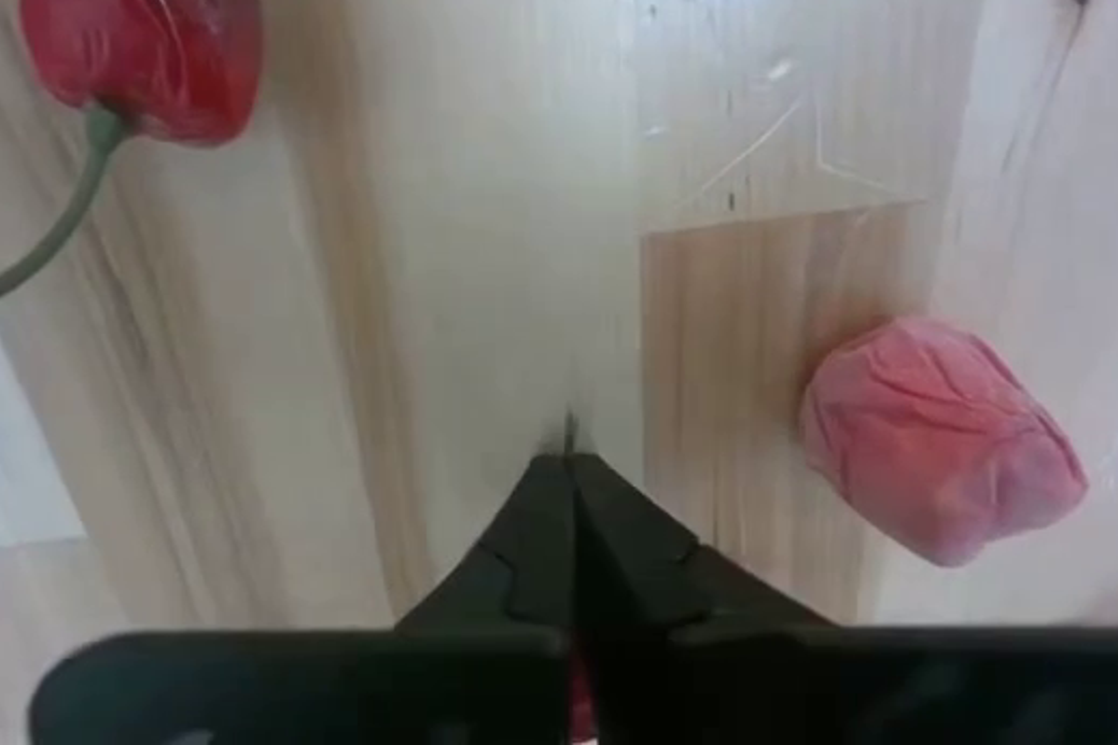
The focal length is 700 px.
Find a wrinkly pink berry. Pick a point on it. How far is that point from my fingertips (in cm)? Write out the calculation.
Where the fingertips would meet: pixel (564, 479), depth ≈ 10.9 cm
Wrinkly pink berry: pixel (944, 442), depth ≈ 8.2 cm
Ahead = object depth − fingertip depth = 8.2 − 10.9 = -2.7 cm
Right of the fingertips ≈ 4.2 cm
Down from the fingertips ≈ -0.9 cm
Distance = √(ahead² + right² + down²) = √((-2.7)² + 4.2² + (-0.9)²) = 5.1 cm
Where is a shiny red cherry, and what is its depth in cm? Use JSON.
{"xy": [143, 39], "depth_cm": 5.8}
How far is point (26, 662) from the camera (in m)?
0.11
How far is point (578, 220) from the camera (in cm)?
8.0
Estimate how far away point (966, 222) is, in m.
0.09
